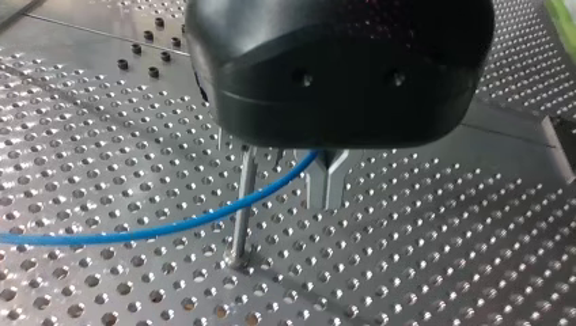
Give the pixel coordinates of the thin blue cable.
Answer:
(136, 235)

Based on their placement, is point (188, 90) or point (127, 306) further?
point (188, 90)

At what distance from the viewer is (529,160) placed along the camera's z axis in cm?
40.9

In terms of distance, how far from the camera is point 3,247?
0.256 metres

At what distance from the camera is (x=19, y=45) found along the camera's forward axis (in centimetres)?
39.5

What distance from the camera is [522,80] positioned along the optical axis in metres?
0.519

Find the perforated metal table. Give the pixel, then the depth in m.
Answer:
(440, 258), 0.309 m

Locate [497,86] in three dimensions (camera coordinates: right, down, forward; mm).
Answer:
(248, -104, 499)

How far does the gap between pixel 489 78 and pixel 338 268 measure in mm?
354

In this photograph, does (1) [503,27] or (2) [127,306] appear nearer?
(2) [127,306]

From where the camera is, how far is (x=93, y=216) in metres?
0.283

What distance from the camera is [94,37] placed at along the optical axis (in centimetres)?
42.4

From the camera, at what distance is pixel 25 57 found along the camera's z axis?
0.384 meters

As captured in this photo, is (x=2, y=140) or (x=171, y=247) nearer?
(x=171, y=247)

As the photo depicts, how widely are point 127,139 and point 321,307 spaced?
0.204m

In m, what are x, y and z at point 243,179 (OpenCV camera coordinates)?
(-0.026, 0.004, 0.221)

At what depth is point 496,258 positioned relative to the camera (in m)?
0.319

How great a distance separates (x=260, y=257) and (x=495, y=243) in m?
0.188

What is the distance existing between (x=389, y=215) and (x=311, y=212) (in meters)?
0.064
